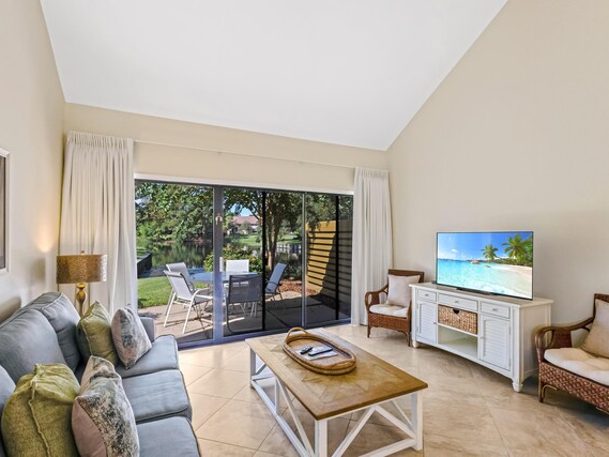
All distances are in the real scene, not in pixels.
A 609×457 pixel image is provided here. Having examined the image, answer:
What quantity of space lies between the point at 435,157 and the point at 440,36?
1.39 metres

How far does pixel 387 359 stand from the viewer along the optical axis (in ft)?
11.5

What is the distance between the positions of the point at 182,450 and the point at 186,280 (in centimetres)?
264

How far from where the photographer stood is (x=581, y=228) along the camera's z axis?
2820 millimetres

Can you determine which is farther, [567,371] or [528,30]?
[528,30]

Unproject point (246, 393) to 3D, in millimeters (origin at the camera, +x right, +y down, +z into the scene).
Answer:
(-484, 1387, 2761)

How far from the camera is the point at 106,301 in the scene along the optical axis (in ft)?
11.1

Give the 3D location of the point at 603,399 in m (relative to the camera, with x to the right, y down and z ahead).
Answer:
(1.99, 1.14, 2.14)

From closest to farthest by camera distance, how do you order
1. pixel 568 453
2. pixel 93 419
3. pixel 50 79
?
pixel 93 419
pixel 568 453
pixel 50 79

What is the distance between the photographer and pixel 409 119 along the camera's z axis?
182 inches

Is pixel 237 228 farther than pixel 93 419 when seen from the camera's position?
Yes

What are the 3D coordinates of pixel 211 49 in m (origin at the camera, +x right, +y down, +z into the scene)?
(-0.90, -1.73, 3.18)

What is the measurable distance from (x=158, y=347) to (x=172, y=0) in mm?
2816

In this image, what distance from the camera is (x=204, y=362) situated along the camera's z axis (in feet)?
11.3

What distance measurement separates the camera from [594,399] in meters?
2.19

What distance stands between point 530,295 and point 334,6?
10.3 ft

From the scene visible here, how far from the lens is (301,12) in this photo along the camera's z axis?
9.83ft

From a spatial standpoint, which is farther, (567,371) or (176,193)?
(176,193)

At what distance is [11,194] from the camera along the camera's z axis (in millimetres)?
2020

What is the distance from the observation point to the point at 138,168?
11.7 ft

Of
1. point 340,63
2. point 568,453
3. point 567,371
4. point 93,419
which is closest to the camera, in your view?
point 93,419

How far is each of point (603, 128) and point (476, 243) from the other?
1.38m

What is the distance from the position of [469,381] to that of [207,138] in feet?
12.2
